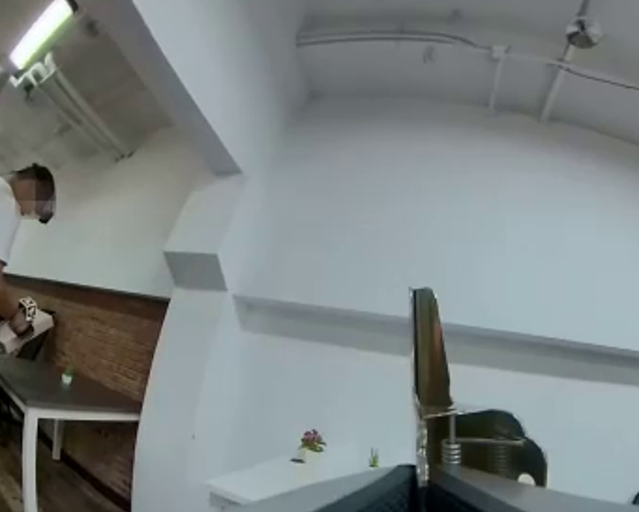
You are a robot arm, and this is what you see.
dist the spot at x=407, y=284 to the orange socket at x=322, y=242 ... orange socket not visible
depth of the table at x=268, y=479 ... 0.82 meters
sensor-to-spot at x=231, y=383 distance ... 1.51 meters
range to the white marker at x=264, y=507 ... no white marker visible
